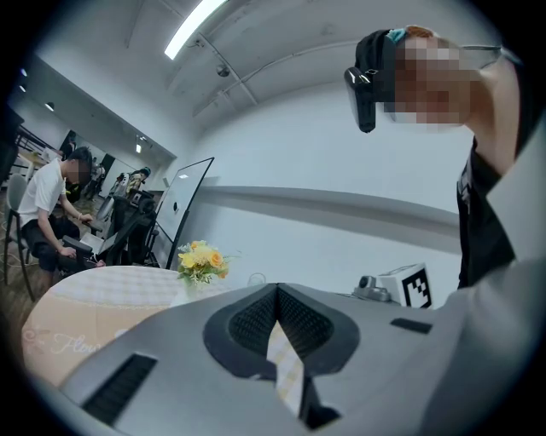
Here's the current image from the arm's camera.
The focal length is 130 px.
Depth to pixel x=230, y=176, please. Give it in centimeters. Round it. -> 114
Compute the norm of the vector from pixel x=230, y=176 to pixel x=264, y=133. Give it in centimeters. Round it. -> 57
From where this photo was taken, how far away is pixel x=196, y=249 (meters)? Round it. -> 0.33
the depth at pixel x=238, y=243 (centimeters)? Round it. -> 101
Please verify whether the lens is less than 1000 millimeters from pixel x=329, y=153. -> yes
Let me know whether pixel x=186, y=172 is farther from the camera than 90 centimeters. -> yes
